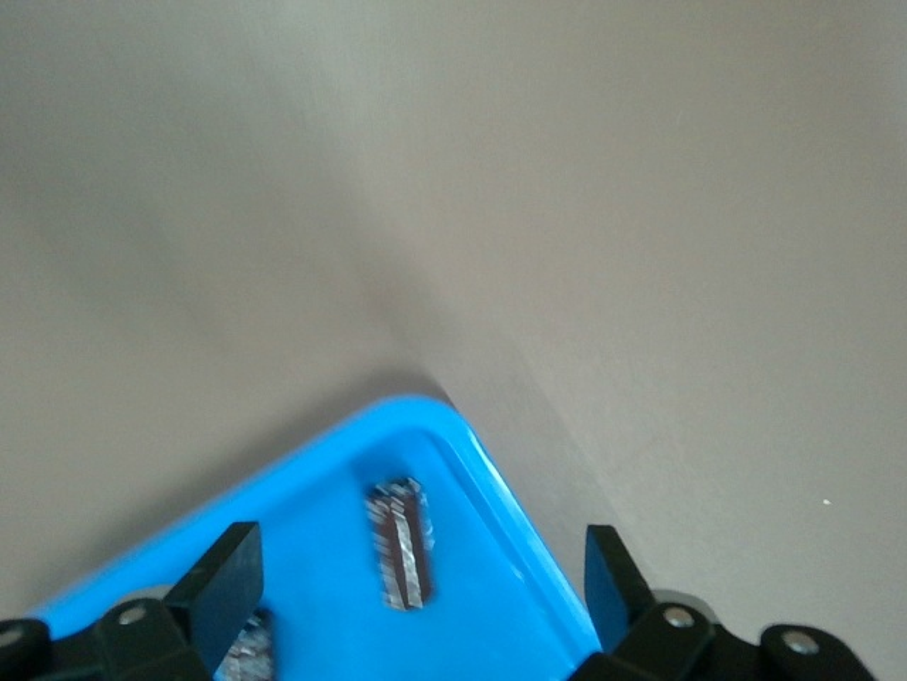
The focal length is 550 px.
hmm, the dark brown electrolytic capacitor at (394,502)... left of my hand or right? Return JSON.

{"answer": "left"}

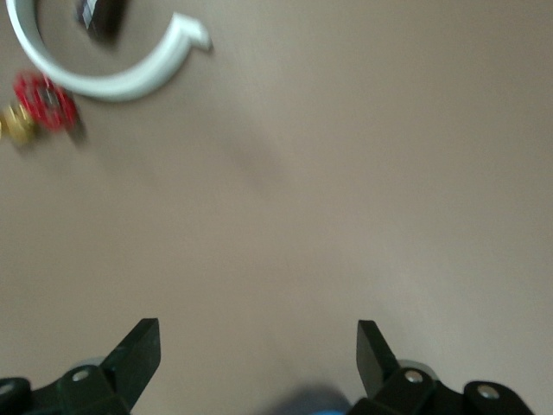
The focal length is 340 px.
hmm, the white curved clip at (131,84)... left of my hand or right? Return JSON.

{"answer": "left"}

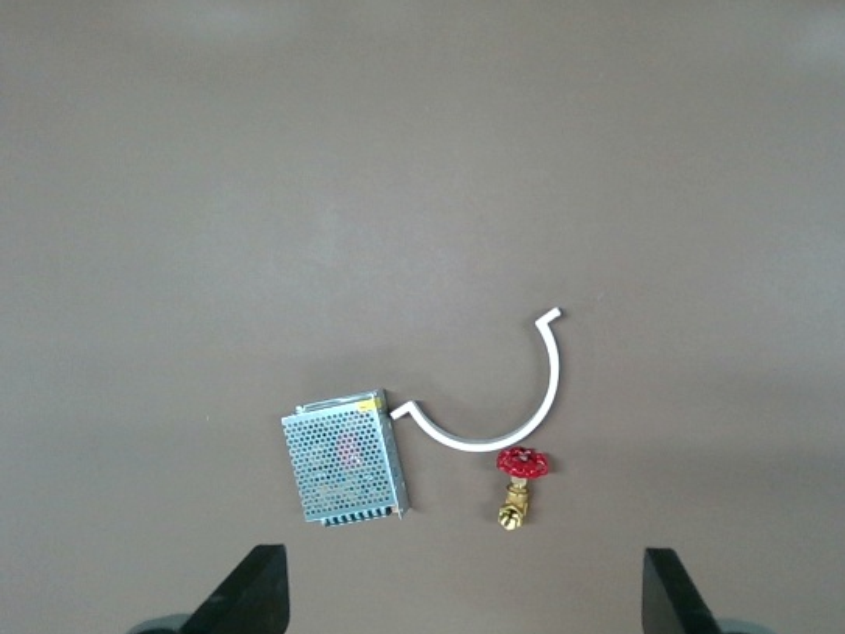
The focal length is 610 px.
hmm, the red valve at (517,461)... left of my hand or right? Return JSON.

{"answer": "right"}

